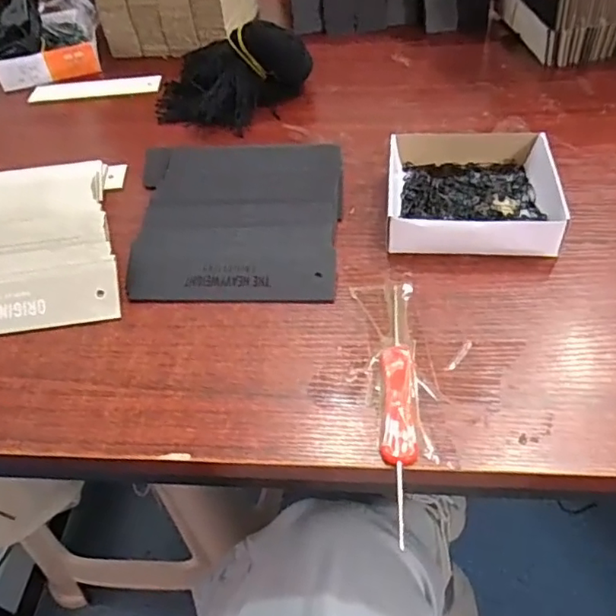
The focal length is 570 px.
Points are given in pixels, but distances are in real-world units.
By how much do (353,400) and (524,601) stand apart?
78.3 cm

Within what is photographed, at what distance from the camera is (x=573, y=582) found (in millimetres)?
892

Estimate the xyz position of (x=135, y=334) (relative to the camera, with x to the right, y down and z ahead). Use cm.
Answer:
(-10.2, 1.6, 33.4)

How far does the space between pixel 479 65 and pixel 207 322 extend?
38.5 cm

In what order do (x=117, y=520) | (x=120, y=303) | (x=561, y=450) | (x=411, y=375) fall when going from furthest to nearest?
1. (x=117, y=520)
2. (x=120, y=303)
3. (x=411, y=375)
4. (x=561, y=450)

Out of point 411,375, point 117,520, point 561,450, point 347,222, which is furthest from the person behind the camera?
point 117,520

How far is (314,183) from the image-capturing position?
390mm

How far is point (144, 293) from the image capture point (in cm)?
35.0

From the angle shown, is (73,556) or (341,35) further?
(73,556)

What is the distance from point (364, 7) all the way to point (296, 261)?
1.303 ft

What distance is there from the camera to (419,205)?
375 millimetres

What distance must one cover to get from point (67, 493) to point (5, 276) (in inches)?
15.82

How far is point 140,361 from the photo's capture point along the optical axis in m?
0.317

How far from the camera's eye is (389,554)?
37.0 centimetres

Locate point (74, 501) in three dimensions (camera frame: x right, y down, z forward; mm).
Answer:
(-281, 233, 681)

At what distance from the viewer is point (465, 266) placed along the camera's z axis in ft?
1.148

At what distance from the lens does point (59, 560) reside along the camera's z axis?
0.865m

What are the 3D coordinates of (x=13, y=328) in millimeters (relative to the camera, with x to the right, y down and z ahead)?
(-178, 13, 341)

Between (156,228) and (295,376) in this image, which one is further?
(156,228)

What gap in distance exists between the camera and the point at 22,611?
863 mm

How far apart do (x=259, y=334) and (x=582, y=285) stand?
188 millimetres

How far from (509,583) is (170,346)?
2.638 feet

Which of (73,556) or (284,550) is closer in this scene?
(284,550)
